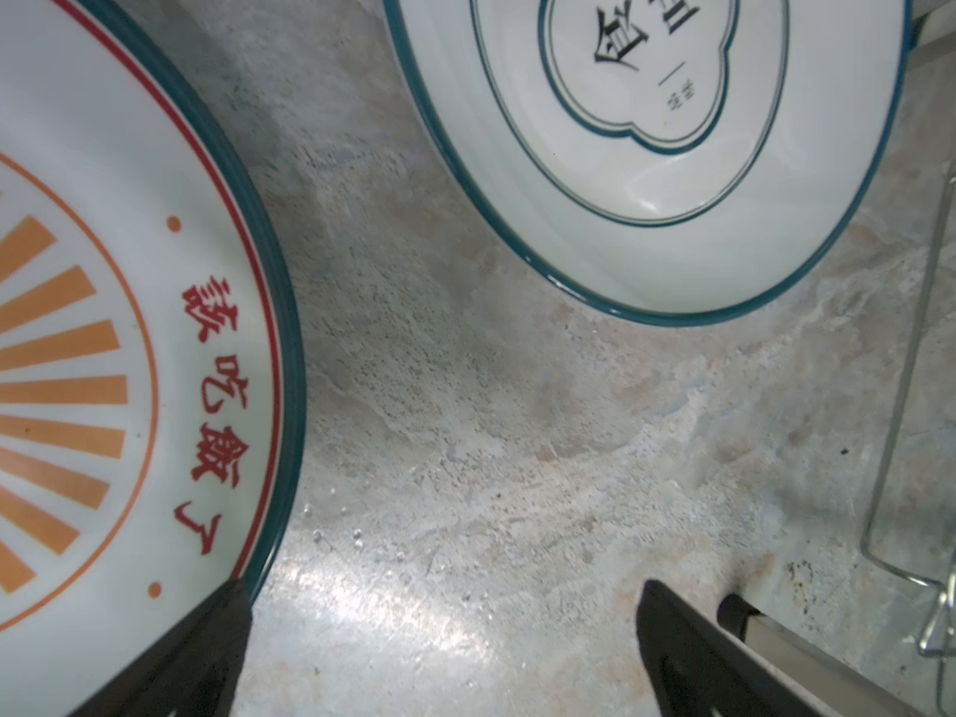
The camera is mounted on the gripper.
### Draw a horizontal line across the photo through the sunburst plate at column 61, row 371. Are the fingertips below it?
Yes.

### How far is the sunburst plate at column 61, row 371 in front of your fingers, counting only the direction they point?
~1.2 in.

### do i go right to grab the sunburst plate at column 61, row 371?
No.

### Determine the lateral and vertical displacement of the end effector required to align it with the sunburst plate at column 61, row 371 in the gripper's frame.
Left: 3.8 in, up: 1.6 in.

